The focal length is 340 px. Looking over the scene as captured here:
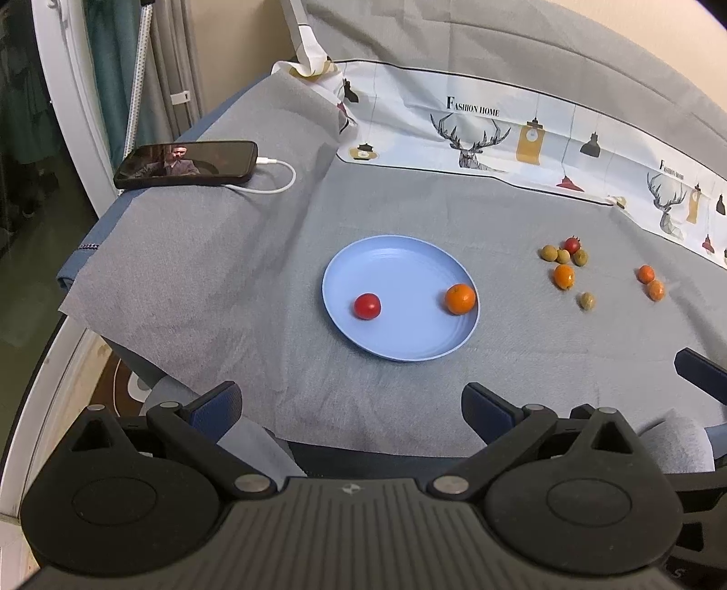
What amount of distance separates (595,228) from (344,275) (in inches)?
21.02

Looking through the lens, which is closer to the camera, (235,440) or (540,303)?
(235,440)

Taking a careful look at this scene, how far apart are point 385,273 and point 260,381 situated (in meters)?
0.22

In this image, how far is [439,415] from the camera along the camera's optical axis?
337 millimetres

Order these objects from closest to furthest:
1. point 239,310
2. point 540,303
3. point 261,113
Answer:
1. point 239,310
2. point 261,113
3. point 540,303

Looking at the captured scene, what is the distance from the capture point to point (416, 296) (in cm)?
42.2

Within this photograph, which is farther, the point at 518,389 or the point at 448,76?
the point at 448,76

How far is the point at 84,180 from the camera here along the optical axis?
727 mm

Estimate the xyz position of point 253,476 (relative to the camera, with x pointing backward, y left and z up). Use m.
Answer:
(-0.062, 0.021, -0.036)

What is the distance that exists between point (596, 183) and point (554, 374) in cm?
57.6

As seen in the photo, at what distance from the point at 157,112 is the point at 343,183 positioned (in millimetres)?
574

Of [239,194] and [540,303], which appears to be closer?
[239,194]

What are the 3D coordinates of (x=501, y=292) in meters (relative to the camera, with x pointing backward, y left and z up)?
(-0.445, -0.208, 0.016)

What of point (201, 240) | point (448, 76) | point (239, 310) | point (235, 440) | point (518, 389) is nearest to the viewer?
point (235, 440)

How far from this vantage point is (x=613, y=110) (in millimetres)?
512

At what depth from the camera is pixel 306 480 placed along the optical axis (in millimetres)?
61

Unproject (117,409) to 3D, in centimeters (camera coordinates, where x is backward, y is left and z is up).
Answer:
(-71.9, 64.1, -28.6)

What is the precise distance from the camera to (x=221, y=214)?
29.3 cm

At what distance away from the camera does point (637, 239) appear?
536 mm

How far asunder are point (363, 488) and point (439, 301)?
0.38 m

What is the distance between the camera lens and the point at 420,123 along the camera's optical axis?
0.65 metres

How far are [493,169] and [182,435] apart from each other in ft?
2.41

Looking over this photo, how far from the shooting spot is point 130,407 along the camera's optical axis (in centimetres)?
72.5
